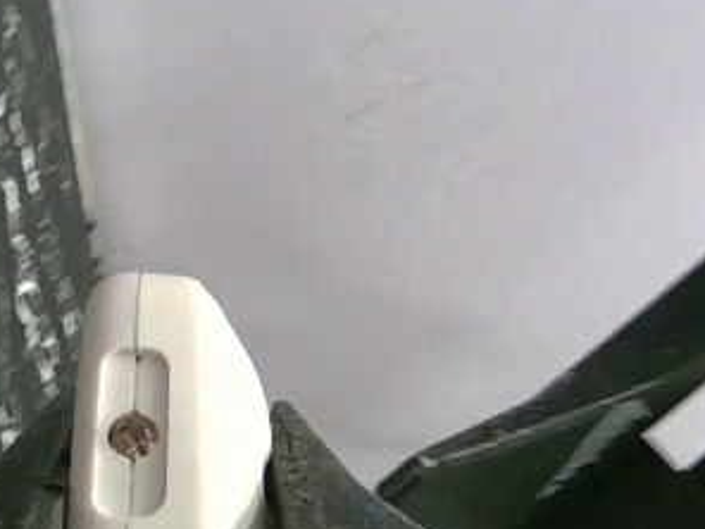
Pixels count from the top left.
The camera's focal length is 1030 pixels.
What's the depth to point (675,32)? Roughly is fine.
=> 687 mm.
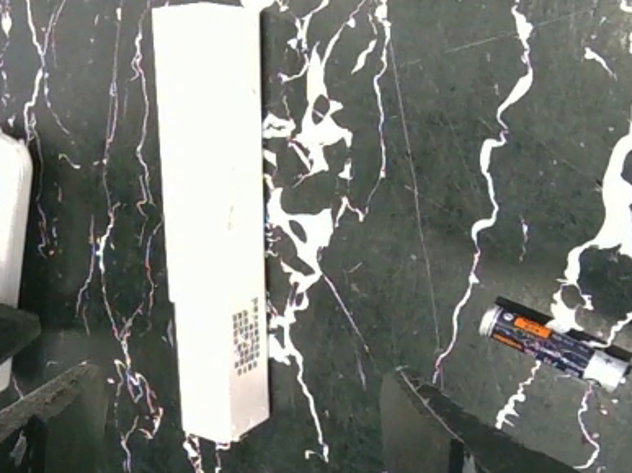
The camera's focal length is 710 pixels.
What's the depth to point (466,377)? Roughly is fine.
=> 232 mm.
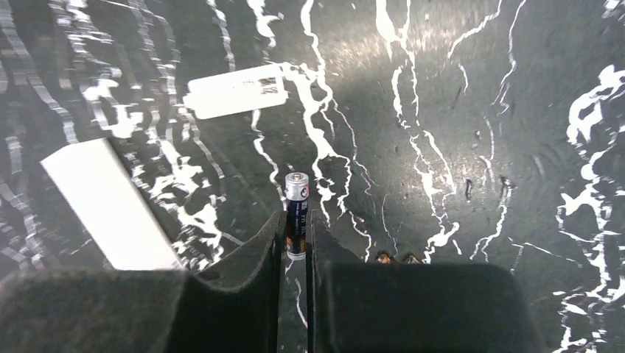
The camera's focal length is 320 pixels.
What's the depth to point (599,218)? Roughly is fine.
=> 193 mm.
